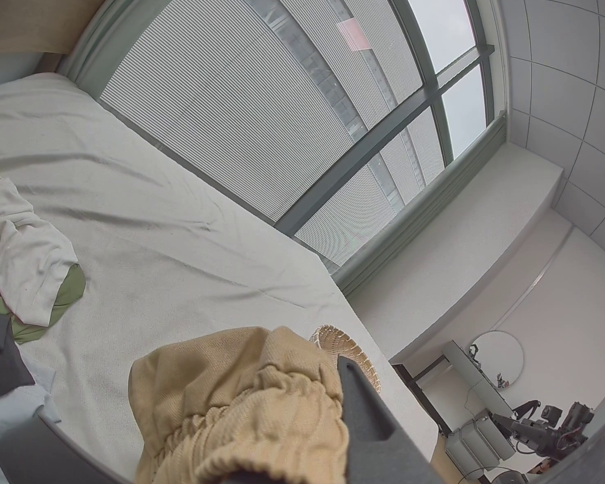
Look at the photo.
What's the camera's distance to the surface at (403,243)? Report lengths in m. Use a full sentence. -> Relative to the camera, the surface at (403,243) sits at a depth of 1.944 metres.
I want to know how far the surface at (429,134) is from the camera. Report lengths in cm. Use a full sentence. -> Along the camera's viewing axis, the surface at (429,134) is 146.0 centimetres out.
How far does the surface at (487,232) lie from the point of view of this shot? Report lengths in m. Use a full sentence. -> Measured from the camera, the surface at (487,232) is 1.544 metres away.
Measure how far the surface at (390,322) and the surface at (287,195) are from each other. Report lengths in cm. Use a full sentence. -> As the crow flies, the surface at (390,322) to the surface at (287,195) is 143.6 centimetres.
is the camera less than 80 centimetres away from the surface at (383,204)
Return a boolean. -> false
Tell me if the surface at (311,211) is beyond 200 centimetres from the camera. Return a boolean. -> false
